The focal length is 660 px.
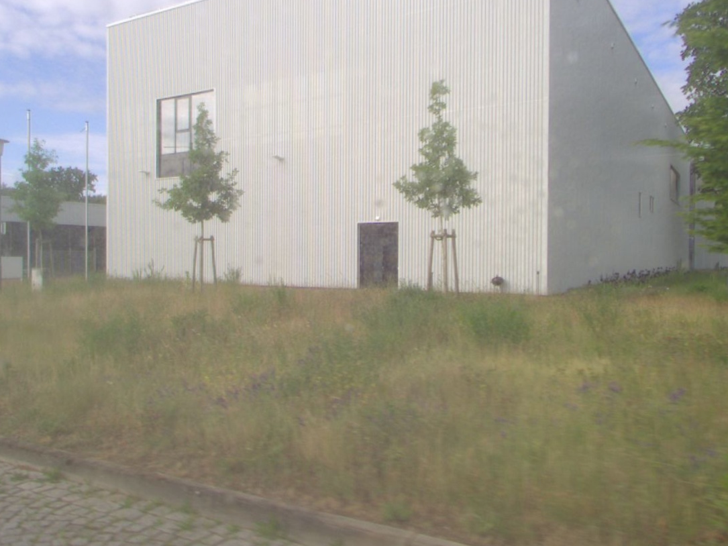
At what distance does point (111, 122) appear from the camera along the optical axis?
123 feet

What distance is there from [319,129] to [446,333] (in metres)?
21.7

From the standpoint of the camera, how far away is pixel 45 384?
6.83 meters

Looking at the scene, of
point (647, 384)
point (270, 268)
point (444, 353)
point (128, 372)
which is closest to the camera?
point (647, 384)

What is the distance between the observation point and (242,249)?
32573 mm

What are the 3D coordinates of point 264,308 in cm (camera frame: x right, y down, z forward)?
(-223, 74, 1457)

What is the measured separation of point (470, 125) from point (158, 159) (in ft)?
59.1

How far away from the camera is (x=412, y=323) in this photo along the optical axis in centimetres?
959

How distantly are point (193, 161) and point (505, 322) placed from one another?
15.2 meters

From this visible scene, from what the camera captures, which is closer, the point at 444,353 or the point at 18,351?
the point at 444,353

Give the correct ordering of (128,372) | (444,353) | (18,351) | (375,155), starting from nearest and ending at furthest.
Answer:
(128,372) < (444,353) < (18,351) < (375,155)

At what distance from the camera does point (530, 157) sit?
25391mm

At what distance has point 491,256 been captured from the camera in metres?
26.2

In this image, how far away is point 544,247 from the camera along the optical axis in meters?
25.2

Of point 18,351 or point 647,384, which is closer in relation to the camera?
point 647,384

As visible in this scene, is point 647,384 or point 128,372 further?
point 128,372

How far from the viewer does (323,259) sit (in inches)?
1189

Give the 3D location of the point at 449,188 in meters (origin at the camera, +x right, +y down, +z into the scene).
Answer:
(2.19, -2.10, 17.20)

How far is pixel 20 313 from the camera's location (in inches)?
591

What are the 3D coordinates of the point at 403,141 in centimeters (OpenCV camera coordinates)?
(167, -539, 2802)

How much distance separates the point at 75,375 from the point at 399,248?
21148 millimetres

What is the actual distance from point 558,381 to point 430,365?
68.5 inches

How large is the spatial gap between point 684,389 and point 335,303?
12.2 meters
